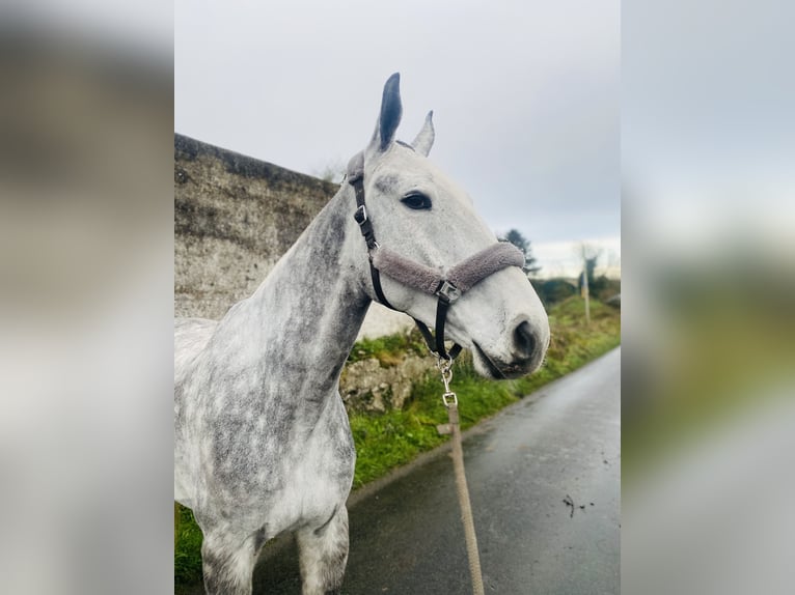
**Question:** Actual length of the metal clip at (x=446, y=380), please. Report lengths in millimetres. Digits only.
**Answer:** 105

